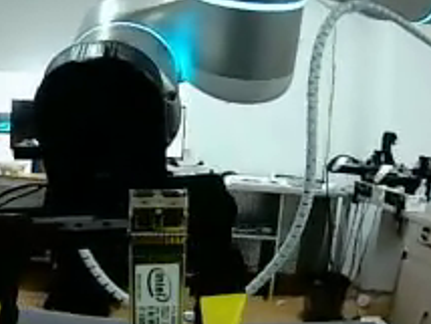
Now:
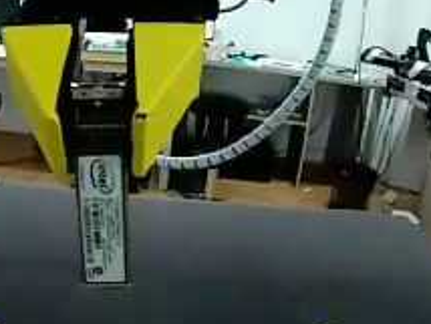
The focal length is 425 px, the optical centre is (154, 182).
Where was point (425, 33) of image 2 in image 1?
[390, 136]
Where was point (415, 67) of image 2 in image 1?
[381, 171]
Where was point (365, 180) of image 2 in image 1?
[338, 287]
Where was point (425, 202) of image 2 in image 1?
[399, 301]
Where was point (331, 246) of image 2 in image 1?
out of view
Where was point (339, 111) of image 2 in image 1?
[309, 222]
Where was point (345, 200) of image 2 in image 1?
[318, 310]
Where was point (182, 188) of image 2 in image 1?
hidden
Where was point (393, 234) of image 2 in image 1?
out of view
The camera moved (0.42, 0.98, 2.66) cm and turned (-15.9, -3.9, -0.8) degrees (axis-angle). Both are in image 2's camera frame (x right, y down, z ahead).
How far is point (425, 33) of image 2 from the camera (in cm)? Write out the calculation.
Same point in image 1: (390, 136)
Lens distortion: too large to triangulate
Estimated depth ≈ 176.3 cm
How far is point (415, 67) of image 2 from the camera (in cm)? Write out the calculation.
Same point in image 1: (381, 171)
Lens distortion: too large to triangulate
Estimated depth ≈ 170.3 cm
